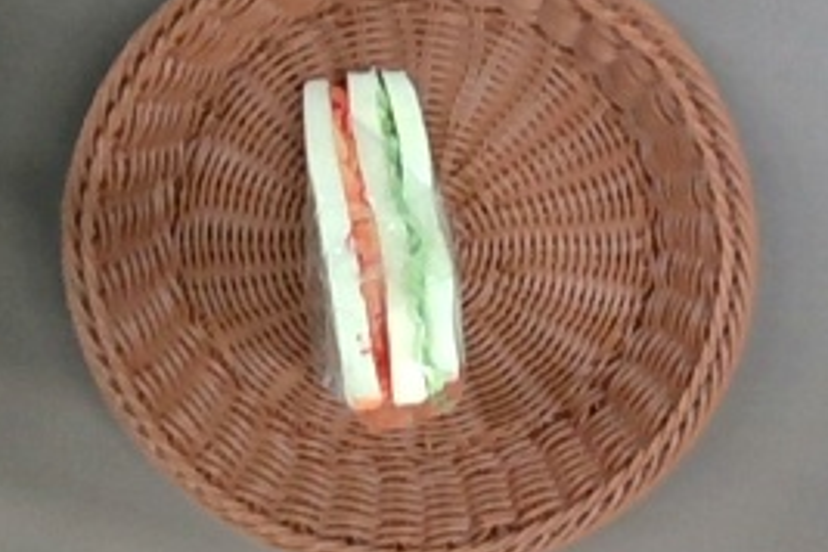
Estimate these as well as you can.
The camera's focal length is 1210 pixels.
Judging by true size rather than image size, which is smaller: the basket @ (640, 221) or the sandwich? the sandwich
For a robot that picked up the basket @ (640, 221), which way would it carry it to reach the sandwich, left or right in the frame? left
